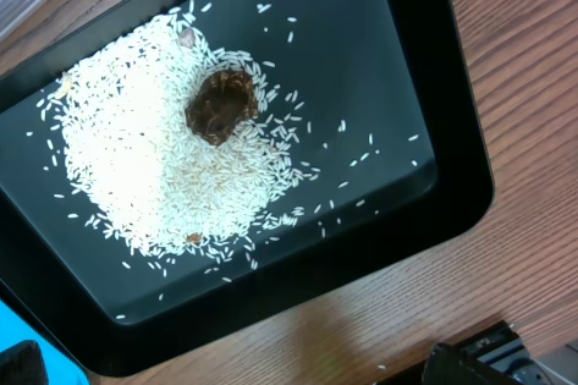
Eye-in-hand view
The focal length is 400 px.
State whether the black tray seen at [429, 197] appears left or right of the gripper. Right, that's it.
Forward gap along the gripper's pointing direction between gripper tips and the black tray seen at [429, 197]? 167 mm along the approach axis.
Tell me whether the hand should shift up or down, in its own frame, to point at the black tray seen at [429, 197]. You'd move down.
